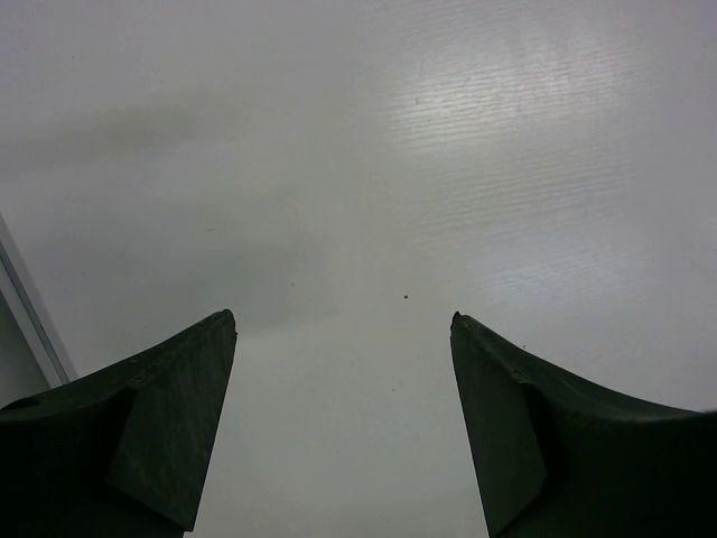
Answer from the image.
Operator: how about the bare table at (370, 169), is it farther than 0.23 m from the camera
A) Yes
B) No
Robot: A) Yes
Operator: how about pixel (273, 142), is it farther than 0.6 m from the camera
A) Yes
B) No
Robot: B) No
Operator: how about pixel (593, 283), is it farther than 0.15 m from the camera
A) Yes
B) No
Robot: A) Yes
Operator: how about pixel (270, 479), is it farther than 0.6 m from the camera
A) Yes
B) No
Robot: B) No
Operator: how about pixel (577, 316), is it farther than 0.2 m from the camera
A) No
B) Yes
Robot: B) Yes
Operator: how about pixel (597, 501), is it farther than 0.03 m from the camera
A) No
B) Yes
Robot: B) Yes
